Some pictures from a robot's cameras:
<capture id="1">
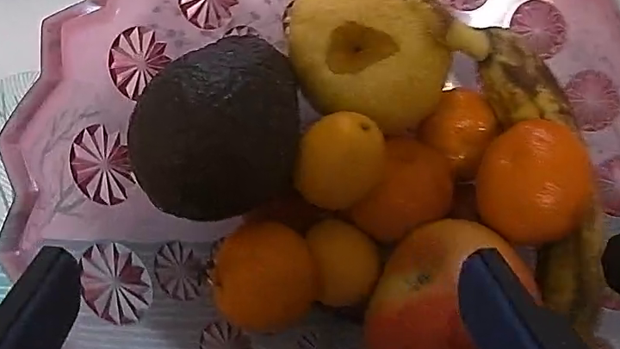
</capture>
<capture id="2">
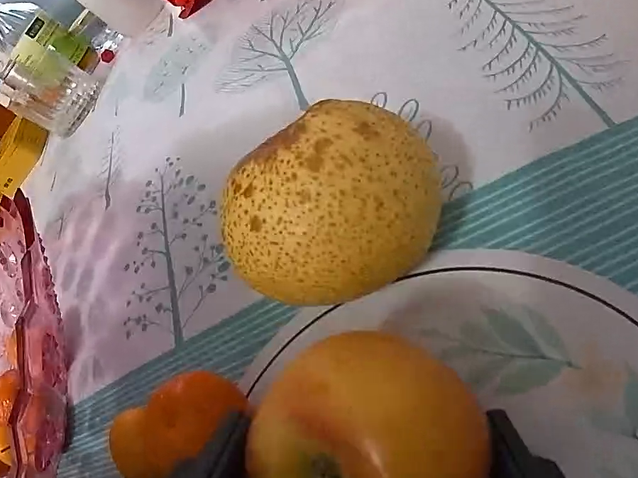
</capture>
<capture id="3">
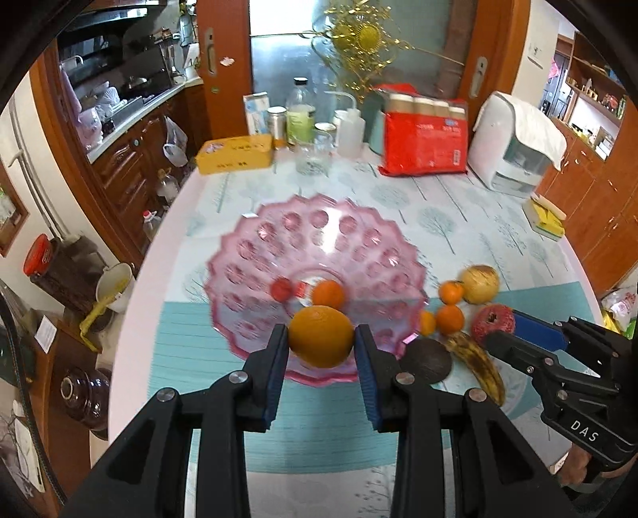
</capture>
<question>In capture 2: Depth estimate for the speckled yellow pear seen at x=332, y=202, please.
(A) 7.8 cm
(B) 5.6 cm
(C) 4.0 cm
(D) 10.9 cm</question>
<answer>D</answer>
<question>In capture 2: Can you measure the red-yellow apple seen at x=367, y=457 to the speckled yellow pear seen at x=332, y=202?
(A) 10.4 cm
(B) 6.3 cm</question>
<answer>B</answer>
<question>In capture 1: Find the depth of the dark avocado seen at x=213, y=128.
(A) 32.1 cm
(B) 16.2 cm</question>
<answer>B</answer>
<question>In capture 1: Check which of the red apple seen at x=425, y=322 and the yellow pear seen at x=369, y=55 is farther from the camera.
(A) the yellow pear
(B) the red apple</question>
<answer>A</answer>
